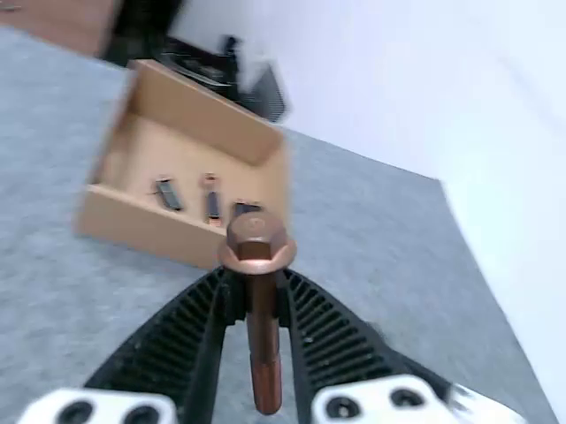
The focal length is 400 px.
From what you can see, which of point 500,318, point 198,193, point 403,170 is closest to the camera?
point 198,193

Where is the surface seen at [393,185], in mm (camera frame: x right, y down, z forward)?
(216, -36, 708)

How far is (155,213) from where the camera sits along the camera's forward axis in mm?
354

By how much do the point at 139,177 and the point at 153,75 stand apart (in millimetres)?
116

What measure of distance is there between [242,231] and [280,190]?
13.60 inches

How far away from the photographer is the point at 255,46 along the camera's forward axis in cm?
125.2

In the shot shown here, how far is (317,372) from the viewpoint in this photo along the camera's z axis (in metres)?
0.09

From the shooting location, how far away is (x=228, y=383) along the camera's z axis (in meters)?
0.35

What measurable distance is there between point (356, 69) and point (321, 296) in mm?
879

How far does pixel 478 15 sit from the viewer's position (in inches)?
26.96

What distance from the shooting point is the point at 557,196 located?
585 mm

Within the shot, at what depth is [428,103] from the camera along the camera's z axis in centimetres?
75.9

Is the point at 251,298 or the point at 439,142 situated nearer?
the point at 251,298

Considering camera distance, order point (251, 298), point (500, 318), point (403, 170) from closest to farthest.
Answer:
1. point (251, 298)
2. point (500, 318)
3. point (403, 170)

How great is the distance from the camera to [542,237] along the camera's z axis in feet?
1.97

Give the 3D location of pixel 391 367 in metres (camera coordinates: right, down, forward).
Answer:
(0.025, 0.033, 0.083)

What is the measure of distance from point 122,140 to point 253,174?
0.532ft

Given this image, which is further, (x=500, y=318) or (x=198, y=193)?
(x=500, y=318)

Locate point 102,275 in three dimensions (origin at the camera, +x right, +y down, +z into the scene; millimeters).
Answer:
(-149, 61, 357)

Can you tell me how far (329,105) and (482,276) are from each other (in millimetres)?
518

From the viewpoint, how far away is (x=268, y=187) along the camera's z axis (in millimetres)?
490

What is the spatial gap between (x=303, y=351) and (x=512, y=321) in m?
0.65

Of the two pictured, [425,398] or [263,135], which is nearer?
[425,398]
